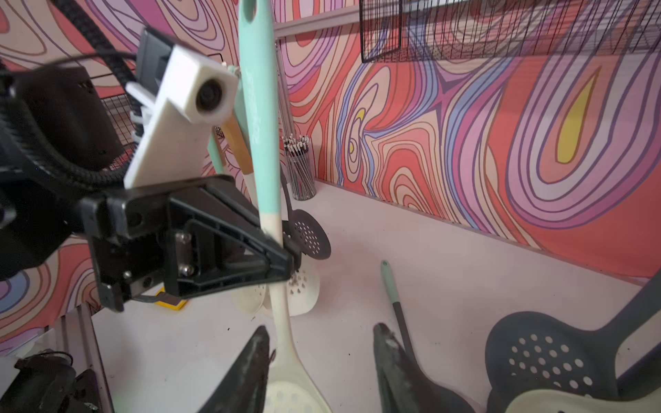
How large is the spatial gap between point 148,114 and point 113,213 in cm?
5.9

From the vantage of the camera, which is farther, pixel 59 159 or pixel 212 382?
pixel 212 382

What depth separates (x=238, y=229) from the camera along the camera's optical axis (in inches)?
5.49

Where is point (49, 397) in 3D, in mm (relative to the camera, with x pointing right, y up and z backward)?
(-352, -234, -301)

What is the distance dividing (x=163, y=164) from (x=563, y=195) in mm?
670

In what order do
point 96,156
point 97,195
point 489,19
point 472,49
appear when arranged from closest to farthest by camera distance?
point 97,195 → point 96,156 → point 489,19 → point 472,49

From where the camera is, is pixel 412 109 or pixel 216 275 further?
pixel 412 109

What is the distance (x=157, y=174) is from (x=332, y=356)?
38.5 cm

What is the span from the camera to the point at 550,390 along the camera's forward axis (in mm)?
212

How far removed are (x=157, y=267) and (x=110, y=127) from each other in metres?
0.107

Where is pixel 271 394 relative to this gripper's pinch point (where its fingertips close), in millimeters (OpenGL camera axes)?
(-33, -70, -64)

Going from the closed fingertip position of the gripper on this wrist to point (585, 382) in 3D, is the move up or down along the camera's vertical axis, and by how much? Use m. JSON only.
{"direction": "down", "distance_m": 0.096}

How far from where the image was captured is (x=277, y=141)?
5.10 inches

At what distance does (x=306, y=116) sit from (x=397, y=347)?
2.702ft

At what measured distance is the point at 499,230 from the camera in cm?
57.2

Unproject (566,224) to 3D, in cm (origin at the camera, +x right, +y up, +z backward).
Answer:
(51.4, -3.5, -47.9)

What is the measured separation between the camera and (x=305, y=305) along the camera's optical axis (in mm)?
381

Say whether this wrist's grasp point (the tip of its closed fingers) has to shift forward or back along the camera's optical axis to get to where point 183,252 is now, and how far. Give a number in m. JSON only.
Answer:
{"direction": "forward", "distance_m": 0.057}

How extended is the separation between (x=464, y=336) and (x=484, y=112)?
0.419m

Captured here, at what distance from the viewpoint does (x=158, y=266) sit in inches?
6.41

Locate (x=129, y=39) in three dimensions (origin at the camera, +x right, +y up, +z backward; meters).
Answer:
(-0.411, 0.339, -0.502)

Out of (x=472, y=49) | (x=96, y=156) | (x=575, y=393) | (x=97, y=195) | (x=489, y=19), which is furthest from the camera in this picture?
(x=472, y=49)

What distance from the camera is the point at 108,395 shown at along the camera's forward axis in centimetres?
39.9

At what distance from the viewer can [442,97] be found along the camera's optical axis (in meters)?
0.530

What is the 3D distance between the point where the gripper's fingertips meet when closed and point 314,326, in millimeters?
389

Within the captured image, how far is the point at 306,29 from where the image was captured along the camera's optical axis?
0.628 metres

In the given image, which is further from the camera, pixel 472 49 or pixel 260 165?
pixel 472 49
